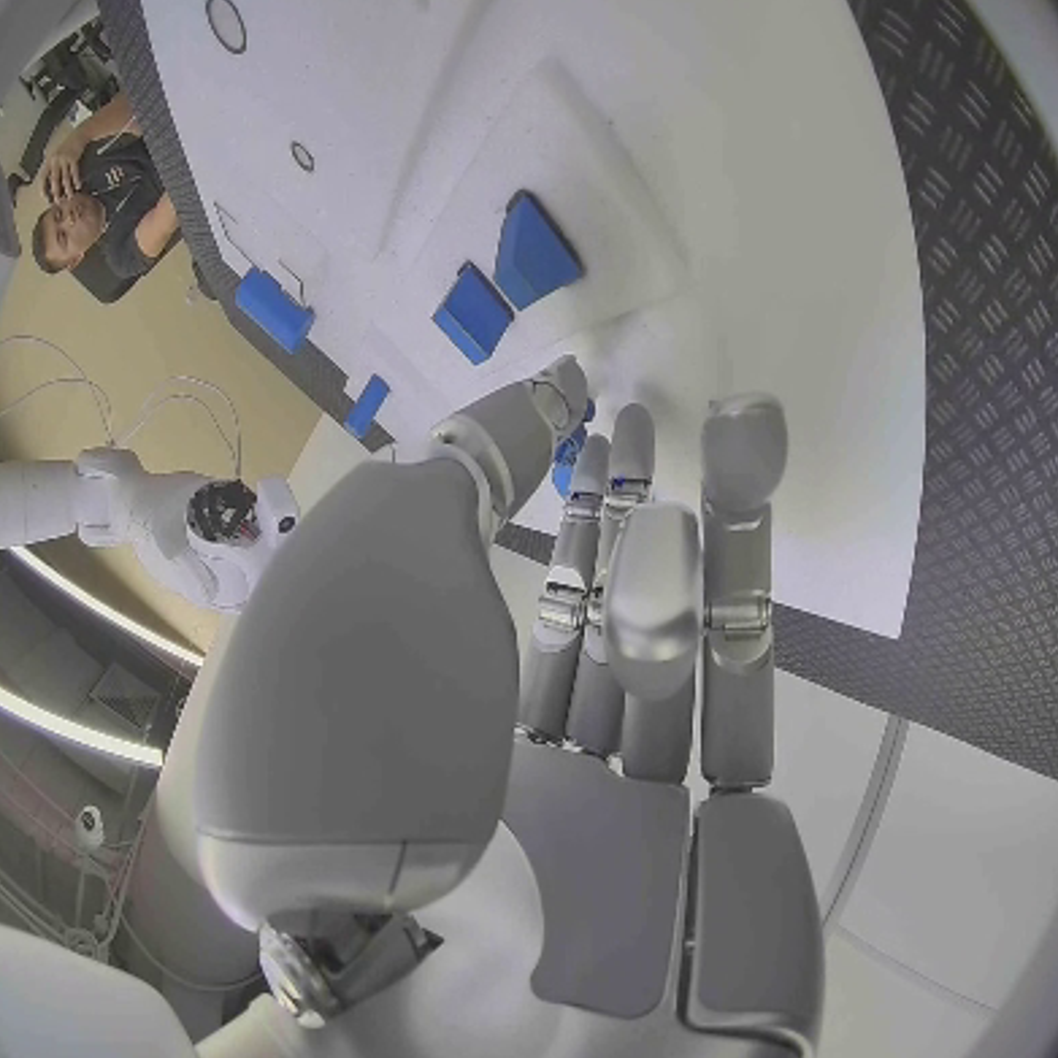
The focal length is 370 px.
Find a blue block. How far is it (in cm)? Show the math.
Location: (537, 258)
Edge pixels: (503, 224), (554, 291)
Span in the image = √((554 - 503)² + (291 - 224)²) = 84 px
Actual span ≈ 1.9 cm
Depth = focal length × actual span / span in the image = 370 × 1.9 / 84 = 8.4 cm
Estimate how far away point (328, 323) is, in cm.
24.8
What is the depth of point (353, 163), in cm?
9.6
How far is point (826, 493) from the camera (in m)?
0.096
